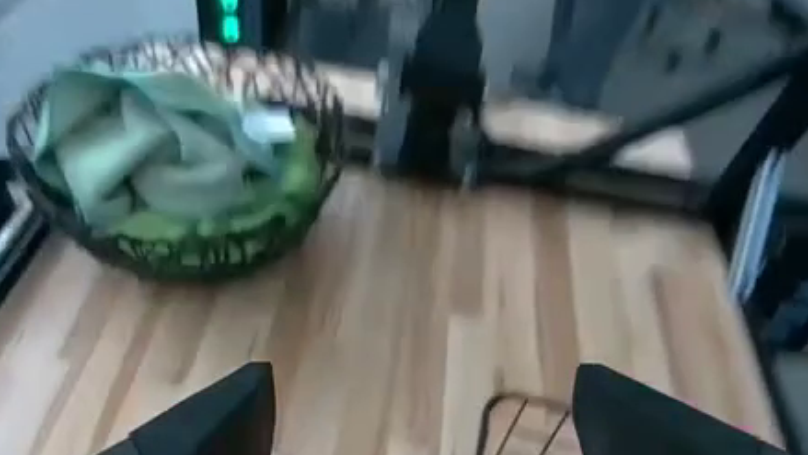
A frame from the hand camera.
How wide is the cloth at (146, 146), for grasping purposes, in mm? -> 119 millimetres
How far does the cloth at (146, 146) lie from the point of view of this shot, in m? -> 0.516 metres
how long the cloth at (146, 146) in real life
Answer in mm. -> 186 millimetres
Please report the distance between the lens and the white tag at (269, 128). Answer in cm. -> 53.4 centimetres
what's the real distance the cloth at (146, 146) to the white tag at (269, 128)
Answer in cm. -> 10.8 centimetres
